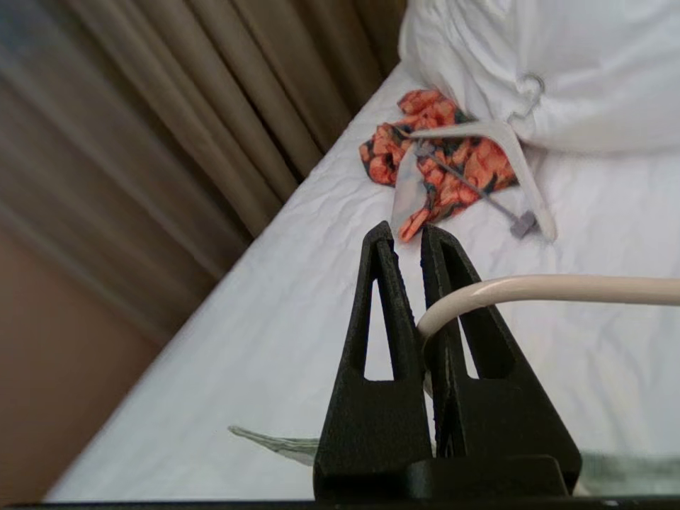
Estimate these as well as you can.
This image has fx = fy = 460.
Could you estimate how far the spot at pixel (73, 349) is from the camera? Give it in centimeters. 135.6 cm
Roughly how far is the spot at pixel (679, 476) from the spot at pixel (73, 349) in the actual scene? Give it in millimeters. 1437 mm
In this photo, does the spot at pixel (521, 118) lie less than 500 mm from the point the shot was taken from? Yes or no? no
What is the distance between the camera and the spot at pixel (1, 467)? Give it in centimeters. 128.0 cm
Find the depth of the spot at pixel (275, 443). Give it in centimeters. 71.3 cm
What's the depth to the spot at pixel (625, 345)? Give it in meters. 0.545 m
